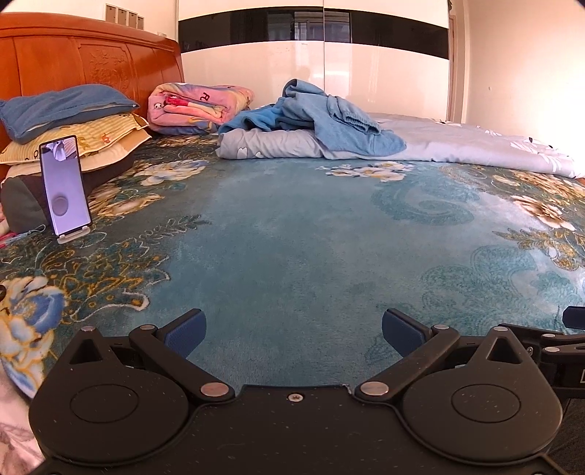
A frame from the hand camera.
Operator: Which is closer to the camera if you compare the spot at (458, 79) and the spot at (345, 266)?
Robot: The spot at (345, 266).
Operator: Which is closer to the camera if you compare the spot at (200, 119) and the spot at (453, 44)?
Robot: The spot at (200, 119).
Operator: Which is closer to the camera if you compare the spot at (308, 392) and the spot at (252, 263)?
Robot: The spot at (308, 392).
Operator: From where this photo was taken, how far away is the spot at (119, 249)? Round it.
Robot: 29 centimetres.
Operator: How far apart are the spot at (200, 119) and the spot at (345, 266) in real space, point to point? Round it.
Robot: 104 centimetres.
